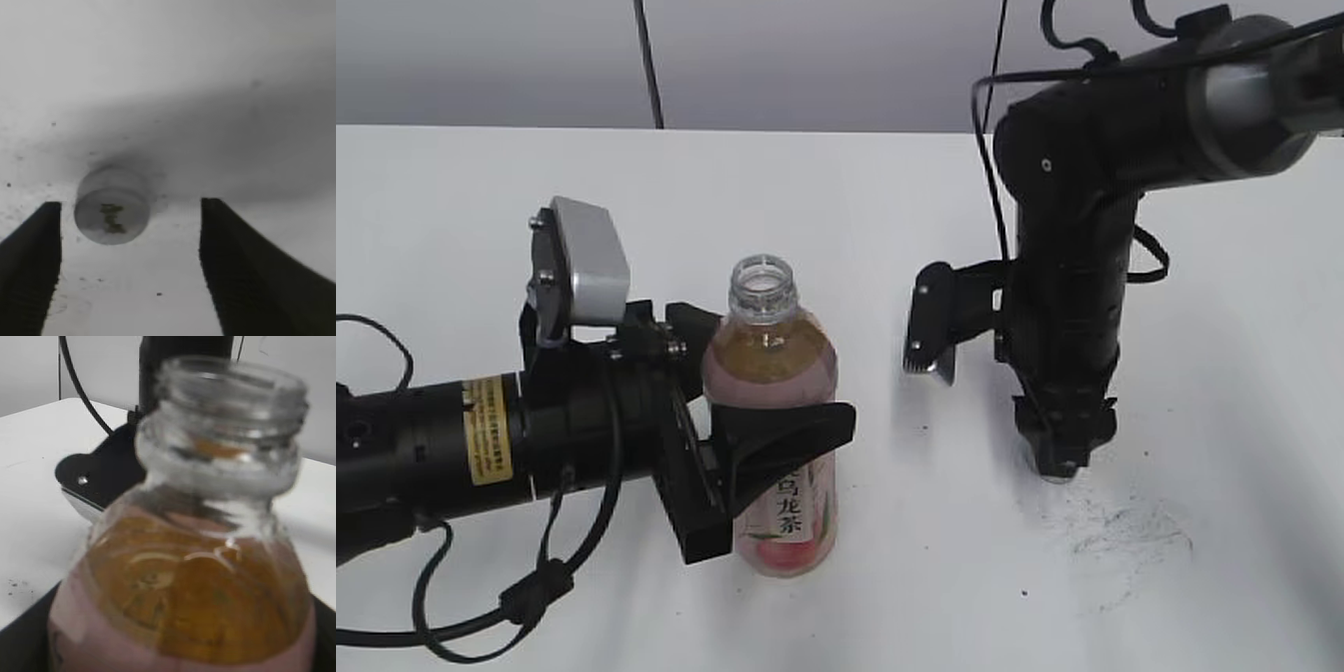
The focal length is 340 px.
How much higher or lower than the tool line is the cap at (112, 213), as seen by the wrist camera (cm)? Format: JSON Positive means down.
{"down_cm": -0.3}

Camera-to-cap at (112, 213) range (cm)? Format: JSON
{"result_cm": 12.4}

